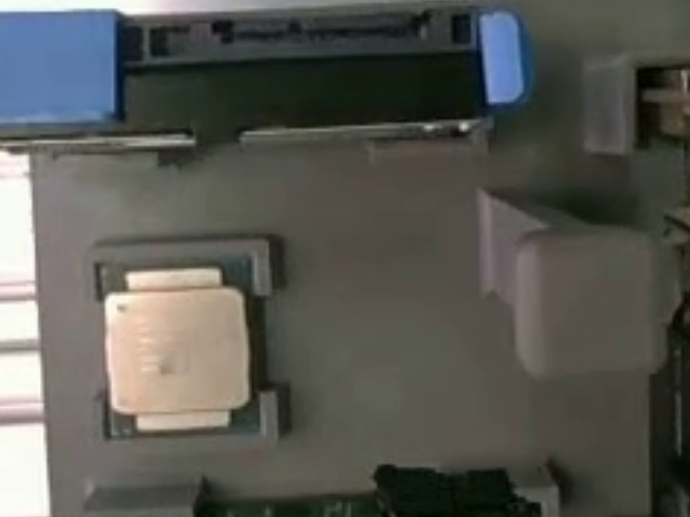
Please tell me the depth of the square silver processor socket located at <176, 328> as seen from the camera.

Maybe 351 millimeters.

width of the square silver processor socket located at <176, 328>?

I'd say 44 millimeters.

